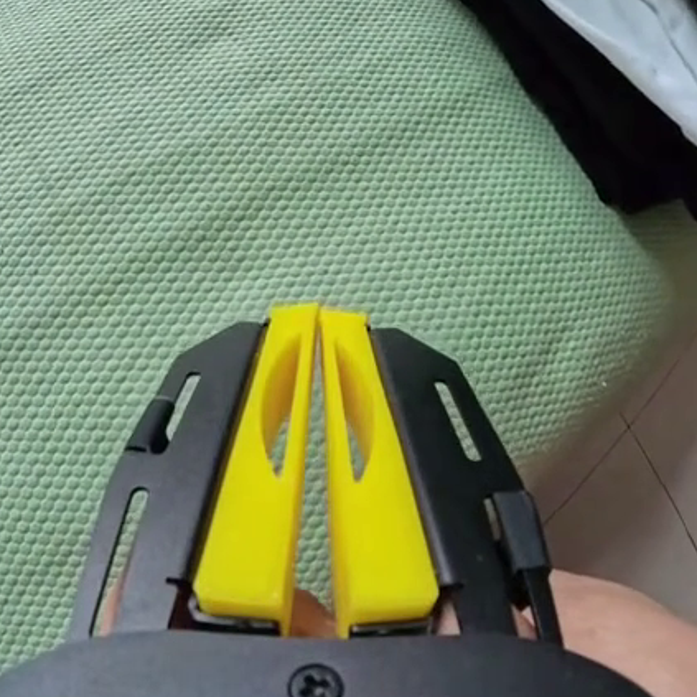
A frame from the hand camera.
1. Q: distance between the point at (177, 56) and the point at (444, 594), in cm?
33.0 cm
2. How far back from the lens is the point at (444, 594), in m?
0.067 m
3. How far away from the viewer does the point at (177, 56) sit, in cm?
26.2 cm
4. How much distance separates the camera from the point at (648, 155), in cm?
25.1 cm
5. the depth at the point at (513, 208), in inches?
11.2 in
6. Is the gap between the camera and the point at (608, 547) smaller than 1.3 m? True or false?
True
